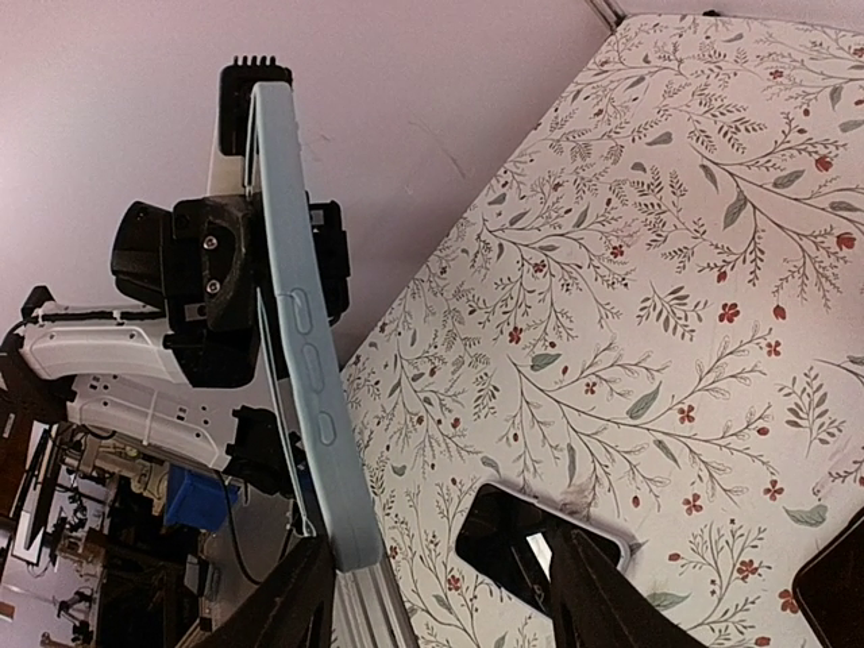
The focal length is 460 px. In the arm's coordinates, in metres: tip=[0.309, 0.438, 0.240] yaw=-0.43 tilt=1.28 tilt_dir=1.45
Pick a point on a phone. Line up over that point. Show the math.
Phone: pixel (508, 529)
Spot straight below the gripper: (710, 577)
Offset right in the picture ~ -0.141 m
Offset up in the picture ~ 0.073 m
Picture right, in the arm's axes = (cos(yaw), sin(yaw)) = (cos(-0.43), sin(-0.43)) = (0.909, -0.417)
Picture up, in the arm's axes = (-sin(yaw), cos(yaw)) = (0.417, 0.909)
Move = offset right * picture right + offset up * picture up = -0.141 * (0.909, -0.417) + 0.073 * (0.417, 0.909) = (-0.098, 0.125) m
Target = tip + move = (0.309, 0.438) + (-0.098, 0.125) = (0.211, 0.563) m
Length of the move = sqrt((-0.098)**2 + 0.125**2) = 0.159 m
Lined up before moving (within 0.02 m)? 0.159 >= 0.02, so no
